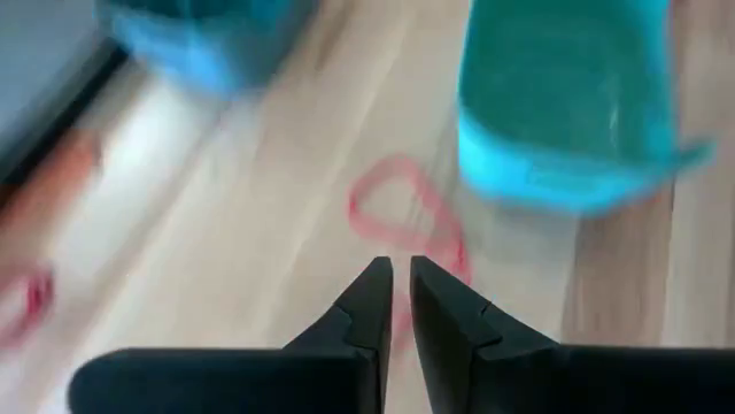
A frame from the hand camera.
At what distance from the camera does the teal-green basket at column 563, row 105 appear? Answer in cm. -> 22.3cm
Does the point at column 602, row 110 fall at a range of less than 54cm from the camera? (yes/no) -> yes
Please determine how far apart the teal-green basket at column 563, row 105 and the point at column 395, row 59 are. Answer in cm. -> 11.1cm
